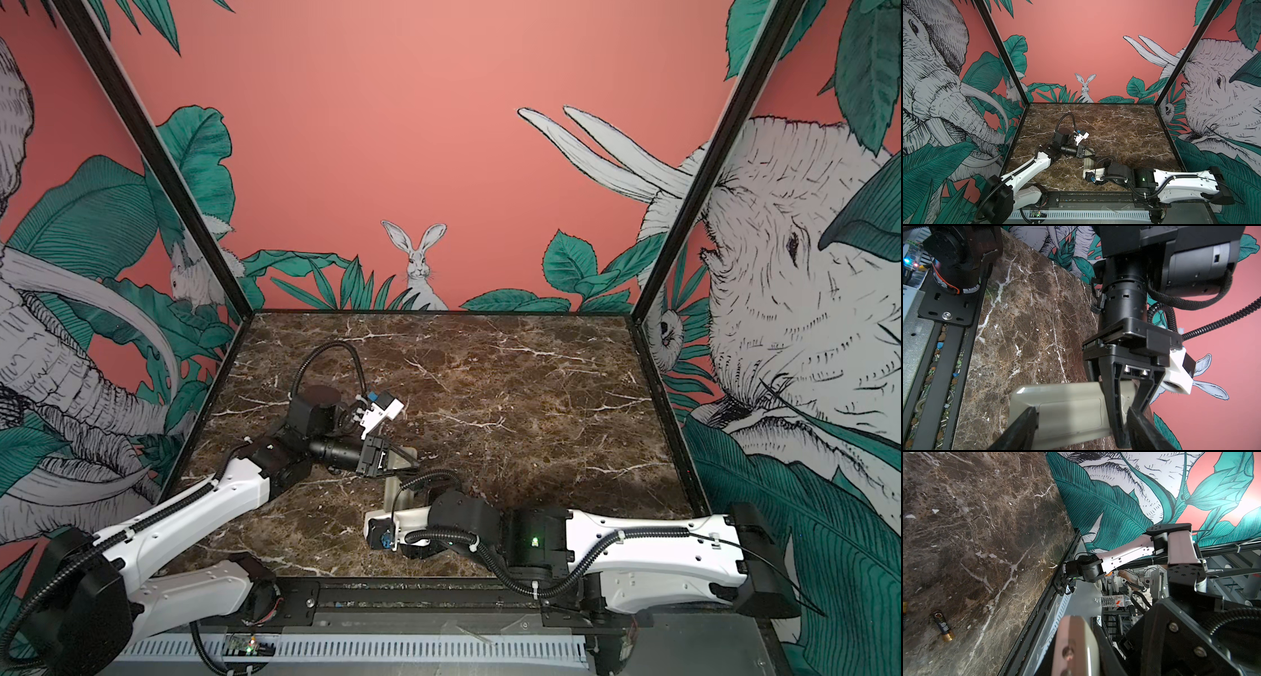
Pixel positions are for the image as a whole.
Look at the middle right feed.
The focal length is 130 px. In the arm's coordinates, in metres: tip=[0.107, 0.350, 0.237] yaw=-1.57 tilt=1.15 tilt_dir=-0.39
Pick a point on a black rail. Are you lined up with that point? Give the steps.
Black rail: pixel (941, 361)
Where the gripper would land if lowered vertically: (1066, 415)
Offset right in the picture ≈ -0.119 m
Offset up in the picture ≈ 0.081 m
Picture right, in the arm's axes = (cos(yaw), sin(yaw)) = (cos(-1.57), sin(-1.57)) = (0.001, -1.000)
Picture up, in the arm's axes = (-sin(yaw), cos(yaw)) = (1.000, 0.001)
Move = offset right * picture right + offset up * picture up = -0.119 * (0.001, -1.000) + 0.081 * (1.000, 0.001) = (0.081, 0.119) m
Target = tip + move = (0.107, 0.350) + (0.081, 0.119) = (0.188, 0.469) m
Distance to move = sqrt(0.081^2 + 0.119^2) = 0.144 m
Lined up (within 0.02 m)? 0.144 >= 0.02, so no
